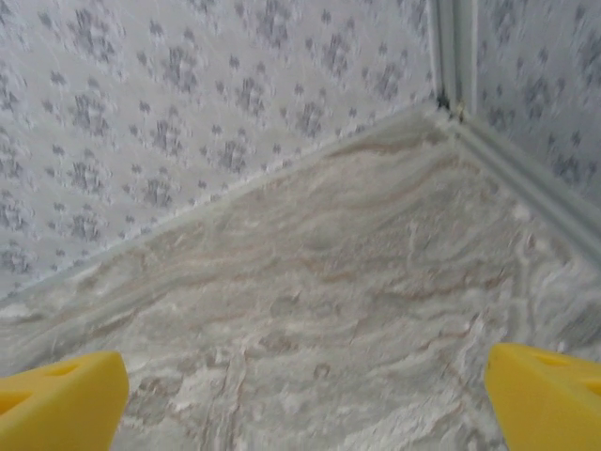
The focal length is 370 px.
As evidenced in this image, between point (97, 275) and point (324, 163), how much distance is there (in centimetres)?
34.0

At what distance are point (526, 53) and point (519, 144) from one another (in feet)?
0.319

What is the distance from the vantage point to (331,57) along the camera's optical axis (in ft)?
1.457

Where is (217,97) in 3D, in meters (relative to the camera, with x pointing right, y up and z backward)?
(-0.101, 0.155, -0.439)

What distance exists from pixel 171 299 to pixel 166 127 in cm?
20.7

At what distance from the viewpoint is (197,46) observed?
39.7cm

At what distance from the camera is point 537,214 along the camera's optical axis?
1.098 ft

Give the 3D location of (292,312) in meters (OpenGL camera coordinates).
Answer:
(-0.009, -0.084, -0.356)

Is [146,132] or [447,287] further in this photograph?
[146,132]

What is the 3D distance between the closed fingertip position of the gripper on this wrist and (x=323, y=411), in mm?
226

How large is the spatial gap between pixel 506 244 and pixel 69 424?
1.125 ft

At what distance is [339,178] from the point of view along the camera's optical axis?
45.4cm

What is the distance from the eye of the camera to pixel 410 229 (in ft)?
1.217

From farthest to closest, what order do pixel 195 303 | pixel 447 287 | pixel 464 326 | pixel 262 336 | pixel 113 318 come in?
pixel 113 318
pixel 195 303
pixel 262 336
pixel 447 287
pixel 464 326

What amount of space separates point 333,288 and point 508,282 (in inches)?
5.98

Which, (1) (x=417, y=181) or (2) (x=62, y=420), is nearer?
(2) (x=62, y=420)

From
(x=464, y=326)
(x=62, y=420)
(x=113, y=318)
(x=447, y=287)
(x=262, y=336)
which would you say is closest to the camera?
(x=62, y=420)

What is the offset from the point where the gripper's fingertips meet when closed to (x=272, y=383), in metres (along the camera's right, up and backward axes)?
(-0.026, -0.102, -0.224)

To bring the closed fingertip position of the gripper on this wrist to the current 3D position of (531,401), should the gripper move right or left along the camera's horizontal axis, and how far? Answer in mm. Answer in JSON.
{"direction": "right", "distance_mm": 48}

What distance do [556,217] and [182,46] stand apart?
40.8 cm

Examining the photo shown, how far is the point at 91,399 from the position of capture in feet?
0.263

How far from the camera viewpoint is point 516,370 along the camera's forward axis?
8.2cm

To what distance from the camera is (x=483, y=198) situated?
366 mm

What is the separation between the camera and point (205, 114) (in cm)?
44.9

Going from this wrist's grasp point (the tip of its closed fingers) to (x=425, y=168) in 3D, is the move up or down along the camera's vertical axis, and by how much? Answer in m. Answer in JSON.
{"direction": "up", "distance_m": 0.101}

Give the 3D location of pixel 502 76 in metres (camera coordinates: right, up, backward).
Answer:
(0.222, 0.165, -0.402)

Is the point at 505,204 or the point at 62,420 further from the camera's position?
the point at 505,204
